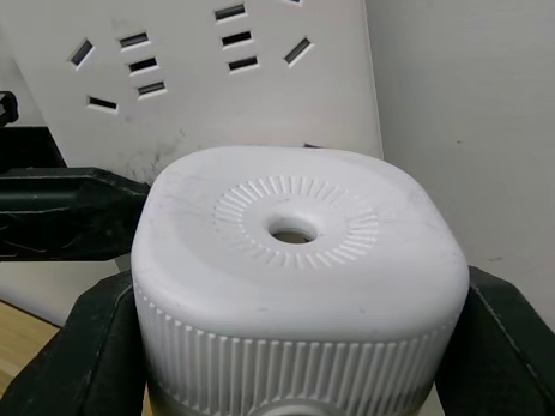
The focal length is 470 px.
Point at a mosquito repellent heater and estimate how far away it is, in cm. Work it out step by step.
Pixel: (300, 272)
Edge pixels: (138, 309), (455, 318)
Size in the image = sqrt((455 - 138)^2 + (318 - 309)^2) = 317 px
Real size ≈ 5.0 cm
Depth = focal length * real size / size in the image = 470 * 5.0 / 317 = 7.4 cm
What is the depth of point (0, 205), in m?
0.123
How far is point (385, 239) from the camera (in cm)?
8.3
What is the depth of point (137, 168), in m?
0.131
